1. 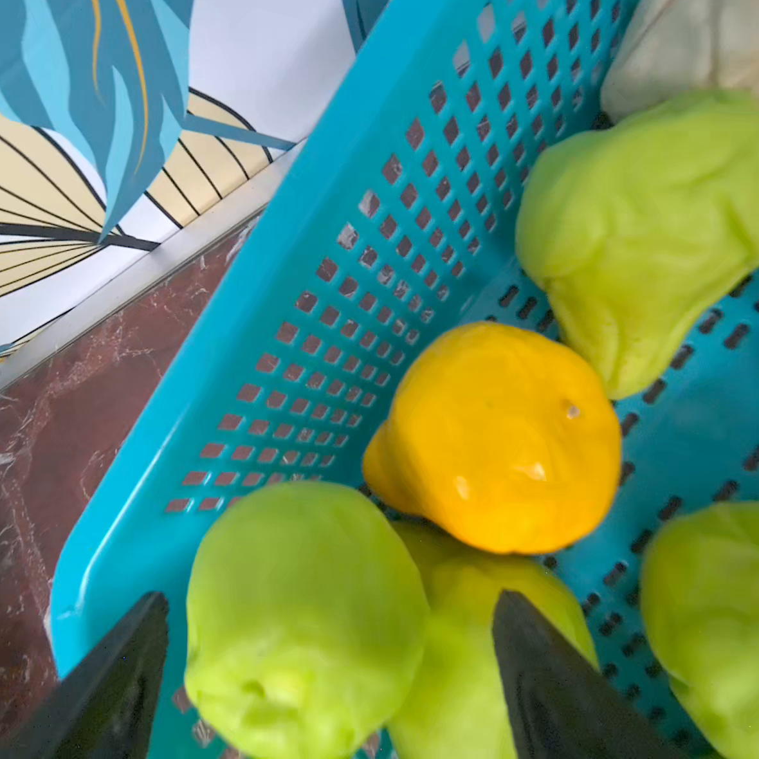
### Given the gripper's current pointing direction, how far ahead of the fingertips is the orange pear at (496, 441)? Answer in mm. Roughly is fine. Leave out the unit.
40

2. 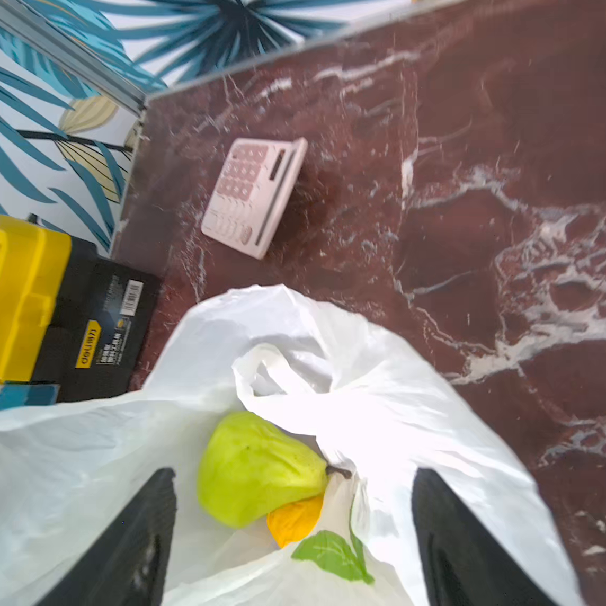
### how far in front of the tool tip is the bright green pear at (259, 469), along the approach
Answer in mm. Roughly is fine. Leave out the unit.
80

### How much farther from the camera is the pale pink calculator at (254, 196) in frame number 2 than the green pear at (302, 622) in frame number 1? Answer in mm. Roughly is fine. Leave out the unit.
292

